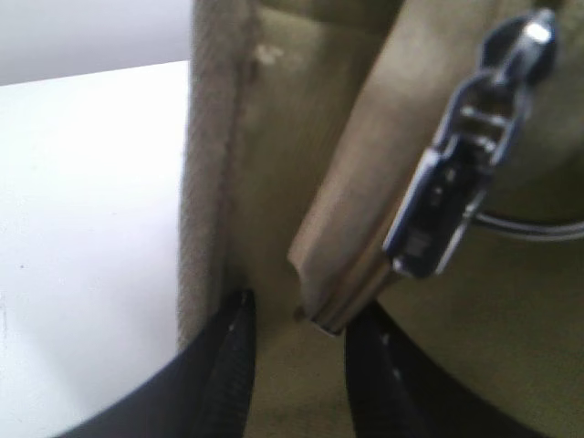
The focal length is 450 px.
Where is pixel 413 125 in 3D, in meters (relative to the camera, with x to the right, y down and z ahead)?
(0.022, -0.014, 0.081)

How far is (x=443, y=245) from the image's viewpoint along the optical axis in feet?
0.263

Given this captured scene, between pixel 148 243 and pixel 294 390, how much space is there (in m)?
0.111

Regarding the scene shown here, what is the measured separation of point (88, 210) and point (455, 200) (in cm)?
20.2

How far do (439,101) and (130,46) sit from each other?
396 millimetres

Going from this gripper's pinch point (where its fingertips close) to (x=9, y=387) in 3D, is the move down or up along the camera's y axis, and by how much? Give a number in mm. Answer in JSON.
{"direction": "down", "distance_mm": 30}

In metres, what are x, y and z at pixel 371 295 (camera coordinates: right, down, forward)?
(0.017, 0.020, 0.097)

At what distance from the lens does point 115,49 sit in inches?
15.85

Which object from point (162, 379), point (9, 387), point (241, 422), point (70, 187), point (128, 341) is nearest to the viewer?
point (162, 379)

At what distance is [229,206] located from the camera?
4.11 inches

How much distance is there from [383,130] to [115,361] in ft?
0.450

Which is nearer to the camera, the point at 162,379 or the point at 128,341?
the point at 162,379

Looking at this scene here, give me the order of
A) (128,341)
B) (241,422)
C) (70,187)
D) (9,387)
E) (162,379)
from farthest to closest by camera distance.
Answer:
(70,187), (128,341), (9,387), (241,422), (162,379)

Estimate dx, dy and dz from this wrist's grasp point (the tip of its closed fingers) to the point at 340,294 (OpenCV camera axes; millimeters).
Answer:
(9, -12, -21)

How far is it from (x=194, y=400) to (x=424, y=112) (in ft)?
0.201

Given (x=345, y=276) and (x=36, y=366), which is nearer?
(x=345, y=276)

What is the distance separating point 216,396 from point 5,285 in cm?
15.4

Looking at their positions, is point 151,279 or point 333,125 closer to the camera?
point 333,125

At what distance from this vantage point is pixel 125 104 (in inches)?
12.99

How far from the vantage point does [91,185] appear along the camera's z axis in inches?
9.73

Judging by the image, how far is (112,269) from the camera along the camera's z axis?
20.2cm

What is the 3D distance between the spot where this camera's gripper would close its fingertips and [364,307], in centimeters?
2.5

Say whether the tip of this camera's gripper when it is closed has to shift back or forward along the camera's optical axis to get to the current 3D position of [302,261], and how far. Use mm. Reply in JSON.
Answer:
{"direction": "back", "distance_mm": 21}

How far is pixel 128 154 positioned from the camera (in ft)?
0.914

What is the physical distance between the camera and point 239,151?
98mm

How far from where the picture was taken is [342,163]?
91 millimetres

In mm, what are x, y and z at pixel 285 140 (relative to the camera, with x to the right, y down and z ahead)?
(-1, -14, 99)
